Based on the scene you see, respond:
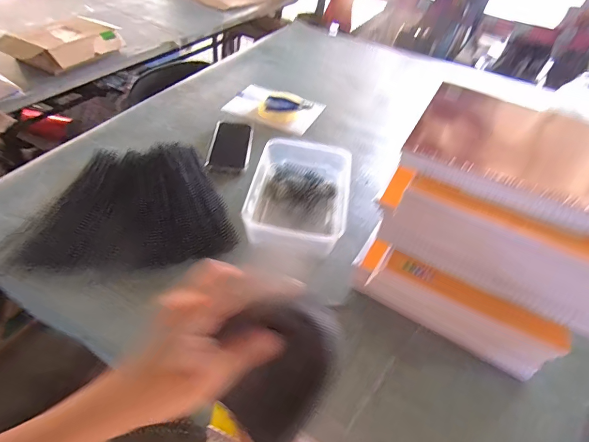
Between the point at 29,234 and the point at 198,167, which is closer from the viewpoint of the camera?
the point at 29,234

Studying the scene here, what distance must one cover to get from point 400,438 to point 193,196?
0.472m

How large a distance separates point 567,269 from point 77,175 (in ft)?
2.429

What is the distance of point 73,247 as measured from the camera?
0.564m

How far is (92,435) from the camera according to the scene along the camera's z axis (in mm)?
220

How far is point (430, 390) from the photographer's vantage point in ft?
1.486

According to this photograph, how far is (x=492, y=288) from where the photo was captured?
387 mm

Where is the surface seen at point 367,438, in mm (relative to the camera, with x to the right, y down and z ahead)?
(81, 245, 404)

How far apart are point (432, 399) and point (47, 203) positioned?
0.674m

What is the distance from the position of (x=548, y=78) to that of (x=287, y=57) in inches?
71.02

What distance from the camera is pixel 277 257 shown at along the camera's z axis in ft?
1.903

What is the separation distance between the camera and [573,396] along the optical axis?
1.507ft

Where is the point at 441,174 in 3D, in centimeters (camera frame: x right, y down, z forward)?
(15.0, -4.7, 37.4)

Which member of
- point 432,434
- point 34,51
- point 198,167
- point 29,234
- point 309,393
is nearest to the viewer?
point 309,393

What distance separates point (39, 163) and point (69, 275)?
11.43 inches

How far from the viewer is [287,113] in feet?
2.812

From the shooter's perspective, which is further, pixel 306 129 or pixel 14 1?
pixel 14 1

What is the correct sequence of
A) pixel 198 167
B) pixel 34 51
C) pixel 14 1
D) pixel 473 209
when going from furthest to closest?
1. pixel 14 1
2. pixel 34 51
3. pixel 198 167
4. pixel 473 209

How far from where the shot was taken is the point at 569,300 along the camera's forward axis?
0.345 meters

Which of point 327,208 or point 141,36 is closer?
point 327,208

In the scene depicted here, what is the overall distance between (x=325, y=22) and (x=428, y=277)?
7.642 feet

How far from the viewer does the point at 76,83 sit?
4.057 ft

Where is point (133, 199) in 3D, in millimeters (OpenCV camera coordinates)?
(-284, -38, 630)
